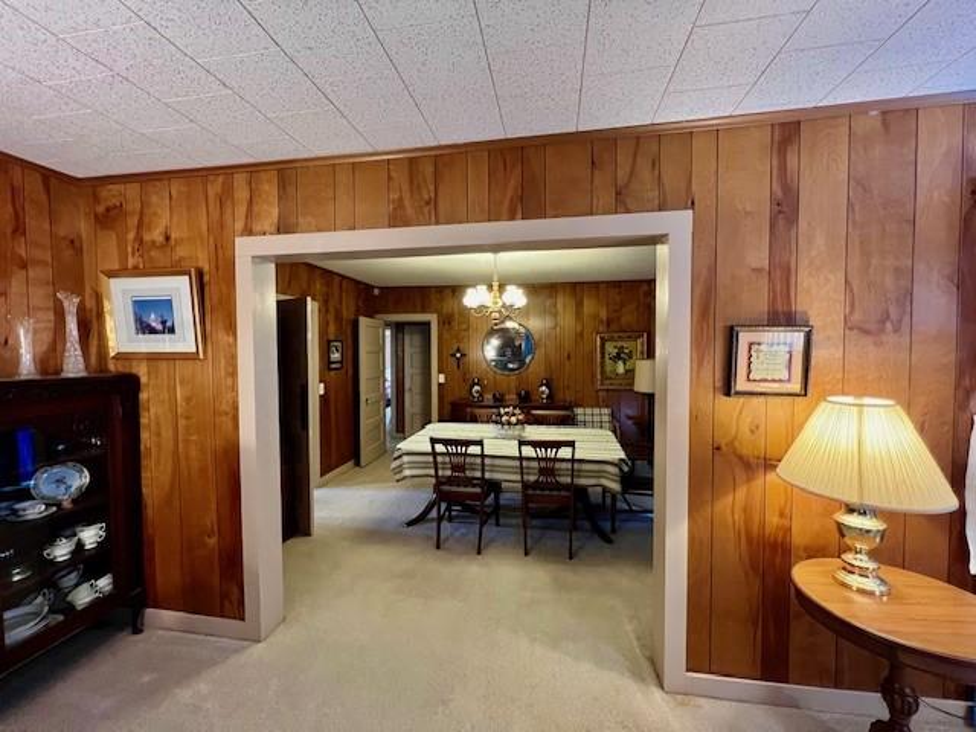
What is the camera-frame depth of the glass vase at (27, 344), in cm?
197.4
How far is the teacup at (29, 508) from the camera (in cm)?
188.8
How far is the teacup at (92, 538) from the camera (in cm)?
209.6
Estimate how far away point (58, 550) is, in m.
1.99
